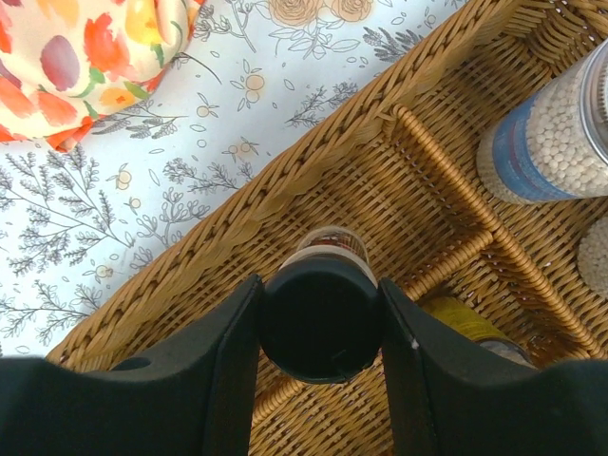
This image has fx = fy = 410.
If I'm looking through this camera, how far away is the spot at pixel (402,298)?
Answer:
approximately 11.8 cm
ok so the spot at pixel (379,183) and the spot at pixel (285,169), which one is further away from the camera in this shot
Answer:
the spot at pixel (379,183)
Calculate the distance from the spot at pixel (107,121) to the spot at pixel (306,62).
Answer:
approximately 14.8 cm
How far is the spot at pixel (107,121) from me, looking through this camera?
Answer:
approximately 30.1 cm
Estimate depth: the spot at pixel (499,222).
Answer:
approximately 21.4 cm
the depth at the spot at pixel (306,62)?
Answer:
approximately 28.8 cm
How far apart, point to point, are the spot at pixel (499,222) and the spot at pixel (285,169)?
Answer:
approximately 12.0 cm
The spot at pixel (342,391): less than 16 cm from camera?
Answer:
no
